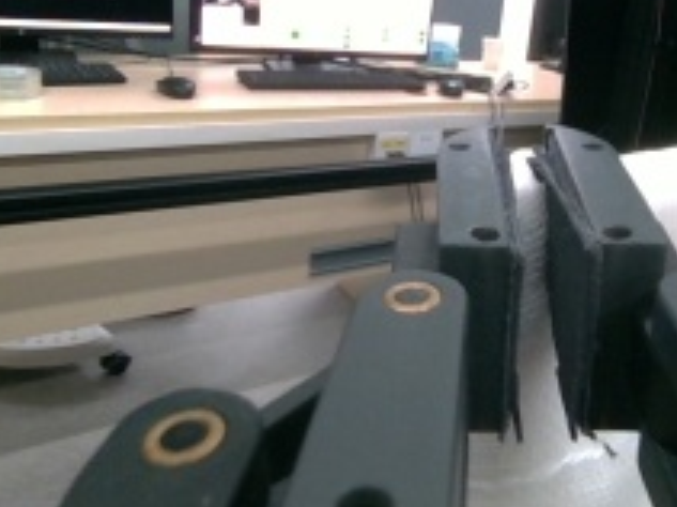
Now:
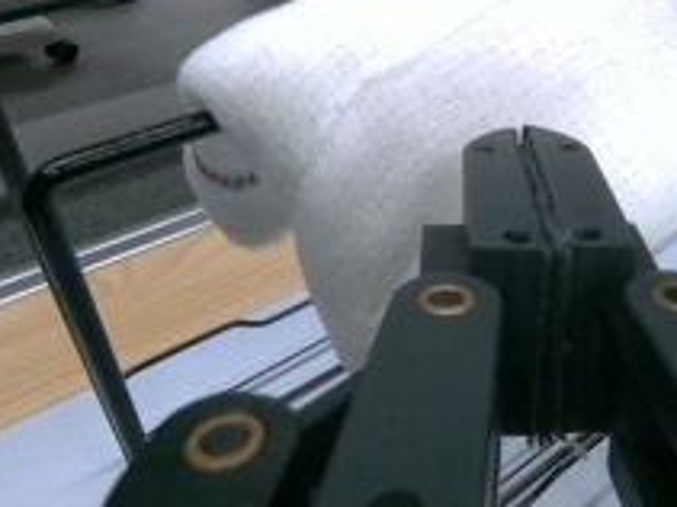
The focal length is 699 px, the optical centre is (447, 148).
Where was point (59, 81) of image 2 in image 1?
[106, 393]
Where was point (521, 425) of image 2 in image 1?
on the gripper
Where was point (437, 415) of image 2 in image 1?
on the gripper
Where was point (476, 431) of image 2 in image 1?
on the gripper
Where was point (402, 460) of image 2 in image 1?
on the gripper
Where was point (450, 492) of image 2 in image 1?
on the gripper
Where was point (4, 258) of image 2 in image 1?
out of view
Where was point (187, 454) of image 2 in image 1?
on the gripper
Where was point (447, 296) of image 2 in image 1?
on the gripper
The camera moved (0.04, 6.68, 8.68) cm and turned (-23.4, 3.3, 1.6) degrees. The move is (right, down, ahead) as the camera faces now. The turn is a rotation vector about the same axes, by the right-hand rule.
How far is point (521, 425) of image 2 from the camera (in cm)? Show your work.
In image 1: it moves with the camera, so can't triangulate
Depth: about 8.1 cm
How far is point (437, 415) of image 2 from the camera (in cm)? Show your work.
In image 1: it moves with the camera, so can't triangulate
Depth: about 5.4 cm
